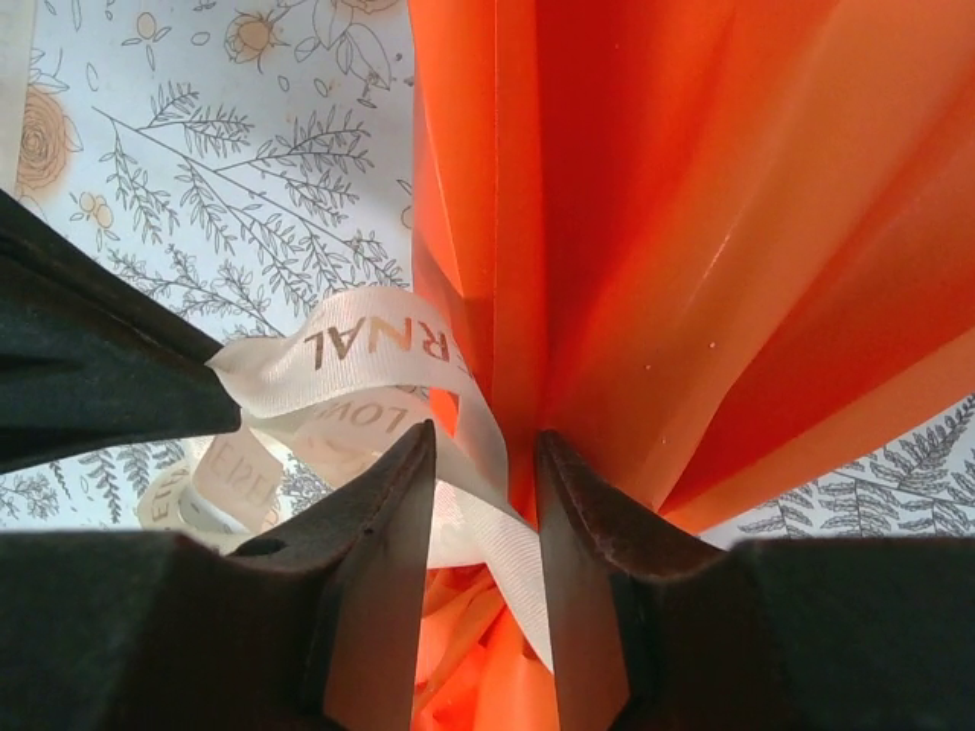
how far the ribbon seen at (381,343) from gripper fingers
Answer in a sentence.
Measured from the fingertips, the ribbon seen at (381,343) is 4.0 cm away.
